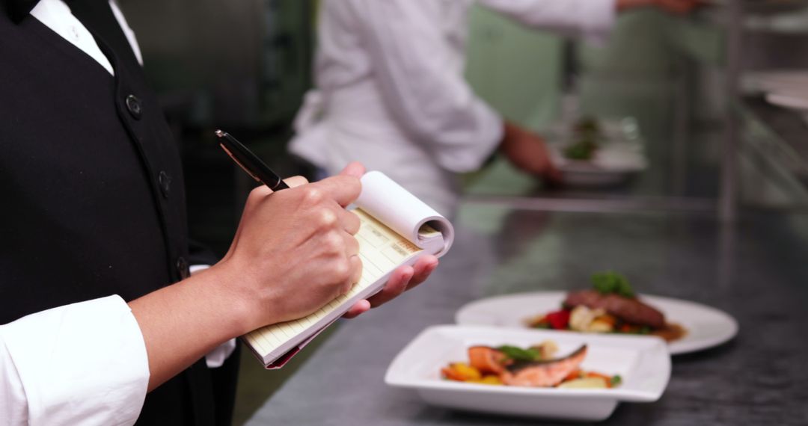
### Give an estimate of the overall length of the white round plate at pixel column 549, row 301.
0.9 ft

### In the actual world, the small white dish at pixel column 533, row 400 is how far from the lined notepad page at pixel column 372, row 270?
0.8 ft

### Please report the distance between the lens and the small white dish at pixel column 533, row 400.
4.1 ft

### What is the longest dimension of the small white dish at pixel column 533, row 400?
0.8 ft

